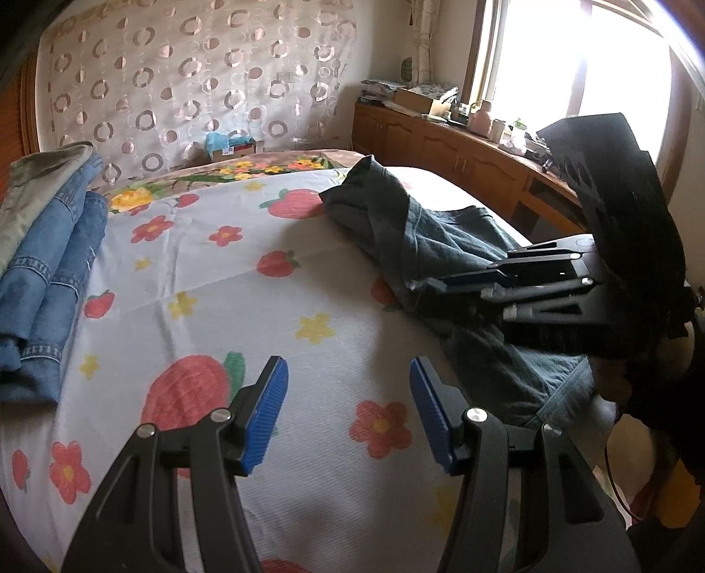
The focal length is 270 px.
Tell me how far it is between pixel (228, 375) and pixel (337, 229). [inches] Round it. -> Just about 7 inches.
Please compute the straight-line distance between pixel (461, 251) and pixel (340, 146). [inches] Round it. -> 84 inches or so.
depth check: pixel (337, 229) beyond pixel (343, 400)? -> Yes.
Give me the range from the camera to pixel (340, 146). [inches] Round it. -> Estimated at 78 inches.
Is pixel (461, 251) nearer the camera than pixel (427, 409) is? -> No.
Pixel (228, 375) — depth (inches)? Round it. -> Pixel (228, 375) sits about 6 inches away.
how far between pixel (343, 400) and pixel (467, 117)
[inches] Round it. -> roughly 75 inches
